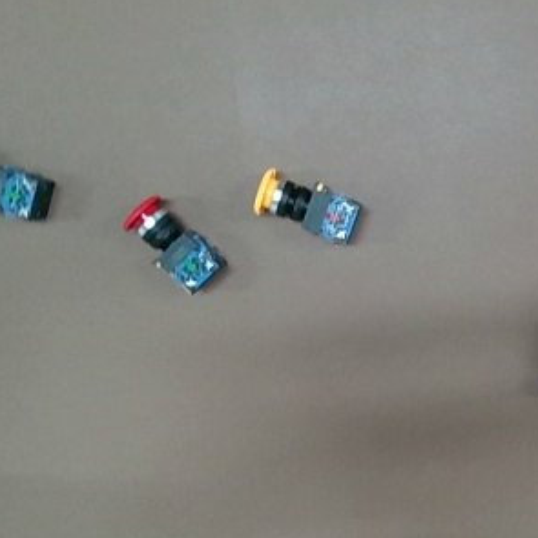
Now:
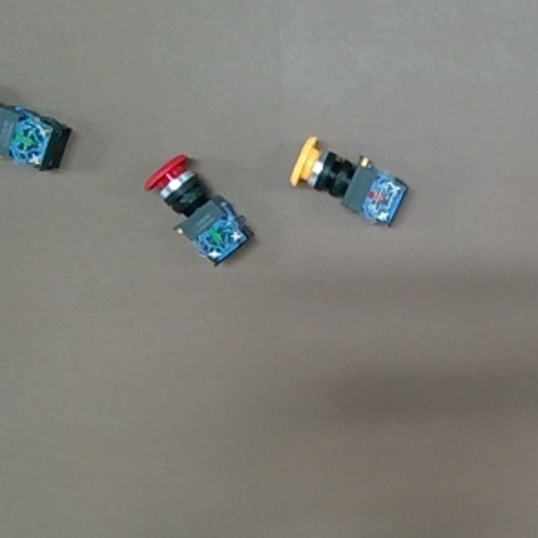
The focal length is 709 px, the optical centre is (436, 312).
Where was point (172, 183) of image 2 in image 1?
[147, 222]
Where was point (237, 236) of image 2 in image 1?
[211, 264]
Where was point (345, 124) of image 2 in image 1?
[300, 155]
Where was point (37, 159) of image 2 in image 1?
[25, 211]
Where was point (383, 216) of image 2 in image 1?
[341, 234]
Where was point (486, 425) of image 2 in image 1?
[458, 423]
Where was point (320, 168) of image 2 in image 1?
[279, 196]
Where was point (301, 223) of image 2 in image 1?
[268, 248]
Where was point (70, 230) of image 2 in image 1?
[59, 274]
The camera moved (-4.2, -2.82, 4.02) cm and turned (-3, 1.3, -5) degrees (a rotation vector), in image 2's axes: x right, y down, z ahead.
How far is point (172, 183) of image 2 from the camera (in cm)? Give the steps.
In image 1: (147, 222)
Lens distortion: small
With the camera's turn undone = (147, 222) rotated by (3, -1.3, 5) degrees = (136, 157)
Parallax in x = 136 - 172 = -36 px
Pixels from centre = 136 - 436 = -300 px
Depth = (focal length * move right - pixels from centre * move ahead) / parallax = (709 * (-4.2) - (-300) * 4.02) / (-36) = (-2977.8 - (-1206)) / (-36) = -1771.8 / (-36) = 49.2 cm
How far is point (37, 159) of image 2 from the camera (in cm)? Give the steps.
In image 1: (25, 211)
Lens distortion: small
With the camera's turn undone = (25, 211) rotated by (3, -1.3, 5) degrees = (11, 134)
Parallax in x = 11 - 37 = -26 px
Pixels from centre = 11 - 436 = -425 px
Depth = (focal length * move right - pixels from centre * move ahead) / parallax = (709 * (-4.2) - (-425) * 4.02) / (-26) = (-2977.8 - (-1708.5)) / (-26) = -1269.3 / (-26) = 48.8 cm
